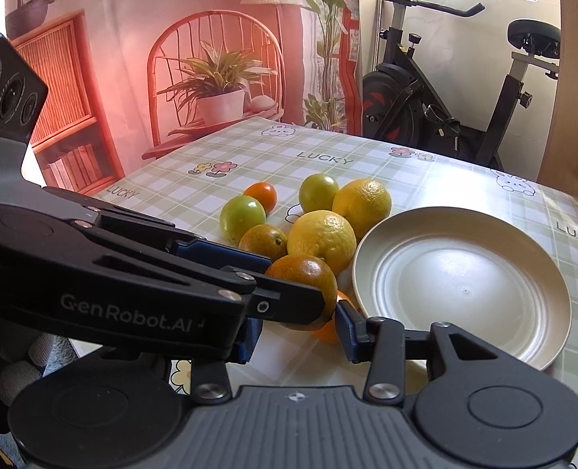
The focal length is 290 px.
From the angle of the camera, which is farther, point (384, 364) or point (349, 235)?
point (349, 235)

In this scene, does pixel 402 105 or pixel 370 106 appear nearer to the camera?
pixel 402 105

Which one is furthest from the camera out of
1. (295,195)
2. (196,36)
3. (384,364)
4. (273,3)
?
(273,3)

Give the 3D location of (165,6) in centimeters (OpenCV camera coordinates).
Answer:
(-31.0, -56.0, 51.8)

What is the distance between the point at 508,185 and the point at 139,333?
1.558 feet

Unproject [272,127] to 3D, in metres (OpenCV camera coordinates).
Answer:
(-0.037, -0.234, 0.616)

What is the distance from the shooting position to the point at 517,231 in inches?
8.85

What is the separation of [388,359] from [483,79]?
1.401 m

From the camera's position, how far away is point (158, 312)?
0.066m

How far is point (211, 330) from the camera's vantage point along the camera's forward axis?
74 millimetres

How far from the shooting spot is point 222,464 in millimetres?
36

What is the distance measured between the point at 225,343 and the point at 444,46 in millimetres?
1515

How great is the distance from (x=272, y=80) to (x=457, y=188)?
0.653 m

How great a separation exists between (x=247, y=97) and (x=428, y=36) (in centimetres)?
101.2

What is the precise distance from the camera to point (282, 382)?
17.4 cm

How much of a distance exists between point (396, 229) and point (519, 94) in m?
0.840

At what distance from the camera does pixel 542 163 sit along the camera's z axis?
1.436 ft

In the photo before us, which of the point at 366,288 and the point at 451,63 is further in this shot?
the point at 451,63

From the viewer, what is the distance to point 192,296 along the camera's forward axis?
69mm

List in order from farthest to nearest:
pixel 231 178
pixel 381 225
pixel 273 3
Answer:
pixel 273 3
pixel 231 178
pixel 381 225

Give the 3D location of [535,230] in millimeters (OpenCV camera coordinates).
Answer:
(293, -5, 262)

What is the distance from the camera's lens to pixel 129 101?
0.595 meters

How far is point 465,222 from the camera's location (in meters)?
0.258
